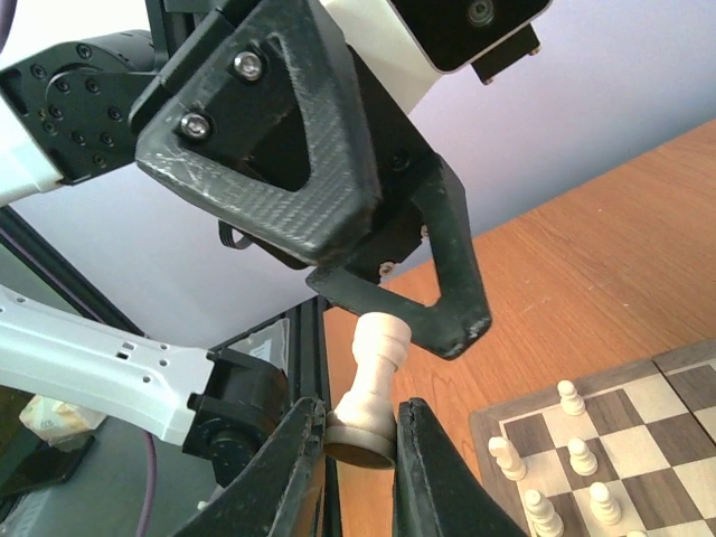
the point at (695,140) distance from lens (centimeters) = 53.2
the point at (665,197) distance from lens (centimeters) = 48.1
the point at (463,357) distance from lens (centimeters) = 44.4
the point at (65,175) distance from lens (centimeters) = 22.1
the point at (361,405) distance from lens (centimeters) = 8.4
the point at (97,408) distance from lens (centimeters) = 32.8
